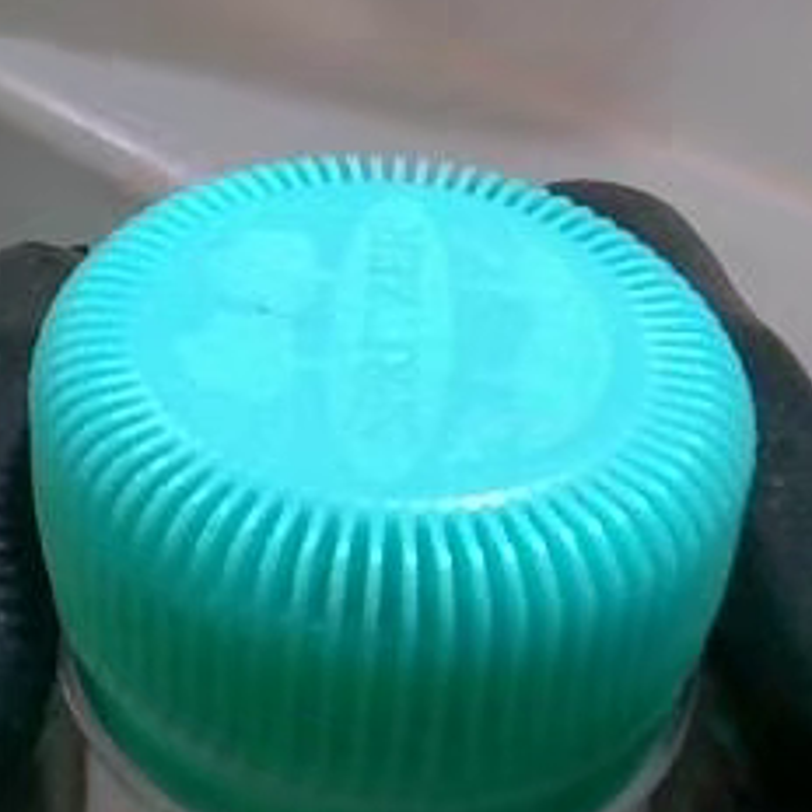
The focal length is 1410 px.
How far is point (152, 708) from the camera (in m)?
0.060
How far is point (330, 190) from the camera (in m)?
0.074
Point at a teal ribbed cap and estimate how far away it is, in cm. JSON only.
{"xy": [390, 435], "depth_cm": 5.9}
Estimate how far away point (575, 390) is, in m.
0.062
